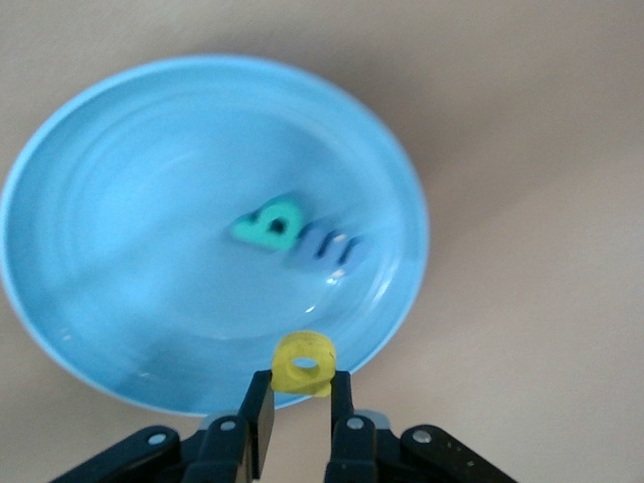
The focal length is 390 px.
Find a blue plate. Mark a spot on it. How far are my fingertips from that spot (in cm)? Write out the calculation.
Where the fingertips would meet: at (300, 393), depth ≈ 16.4 cm
Blue plate: at (122, 151), depth ≈ 17.2 cm
Forward = object depth − fingertip depth = 17.2 − 16.4 = 0.8 cm
Right of the fingertips ≈ -8.0 cm
Down from the fingertips ≈ -10.4 cm
Total distance = √(forward² + right² + down²) = √(0.8² + (-8.0)² + (-10.4)²) = 13.1 cm
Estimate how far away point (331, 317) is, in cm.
23.8
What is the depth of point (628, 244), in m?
0.28
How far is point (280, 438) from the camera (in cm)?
29.1
